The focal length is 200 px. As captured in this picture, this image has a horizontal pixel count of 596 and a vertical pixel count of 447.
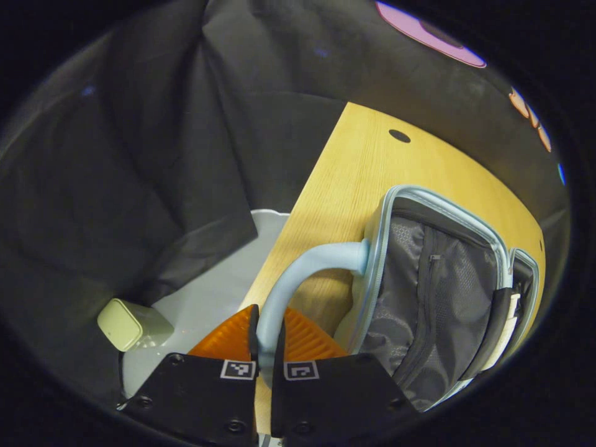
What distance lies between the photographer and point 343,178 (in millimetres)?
269

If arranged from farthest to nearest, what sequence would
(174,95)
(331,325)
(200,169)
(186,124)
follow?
1. (200,169)
2. (186,124)
3. (174,95)
4. (331,325)

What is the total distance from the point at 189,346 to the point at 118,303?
0.37m

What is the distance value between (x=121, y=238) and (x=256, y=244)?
597 mm

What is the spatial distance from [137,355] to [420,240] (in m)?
1.09

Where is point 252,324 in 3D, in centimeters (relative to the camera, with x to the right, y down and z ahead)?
(-2.5, 6.8, 10.2)

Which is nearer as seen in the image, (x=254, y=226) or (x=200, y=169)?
(x=200, y=169)

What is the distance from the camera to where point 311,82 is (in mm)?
396

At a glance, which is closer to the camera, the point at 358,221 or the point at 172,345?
the point at 358,221

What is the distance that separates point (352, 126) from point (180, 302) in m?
0.92

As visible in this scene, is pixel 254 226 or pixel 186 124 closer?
pixel 186 124

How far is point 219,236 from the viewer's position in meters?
0.75

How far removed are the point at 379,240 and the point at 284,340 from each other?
10.3cm

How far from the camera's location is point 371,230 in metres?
0.17

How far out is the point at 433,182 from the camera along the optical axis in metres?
0.30

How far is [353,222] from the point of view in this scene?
0.753ft

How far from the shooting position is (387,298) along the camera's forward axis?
0.523 feet

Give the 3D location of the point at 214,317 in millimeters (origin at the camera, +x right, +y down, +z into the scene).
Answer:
(-328, 438, 674)

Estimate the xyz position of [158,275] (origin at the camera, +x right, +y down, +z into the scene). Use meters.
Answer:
(-0.508, 0.218, 0.576)

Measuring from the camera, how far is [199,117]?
404 millimetres

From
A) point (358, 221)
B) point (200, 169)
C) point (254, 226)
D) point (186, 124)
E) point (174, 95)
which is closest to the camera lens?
point (358, 221)

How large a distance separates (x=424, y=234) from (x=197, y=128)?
1.821 feet

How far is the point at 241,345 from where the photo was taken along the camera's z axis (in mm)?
79
